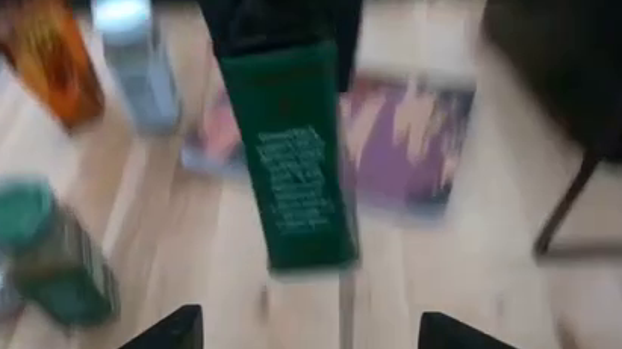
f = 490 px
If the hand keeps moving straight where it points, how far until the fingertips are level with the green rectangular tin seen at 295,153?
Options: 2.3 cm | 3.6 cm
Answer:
3.6 cm
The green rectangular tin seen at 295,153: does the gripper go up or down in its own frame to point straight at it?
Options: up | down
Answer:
up
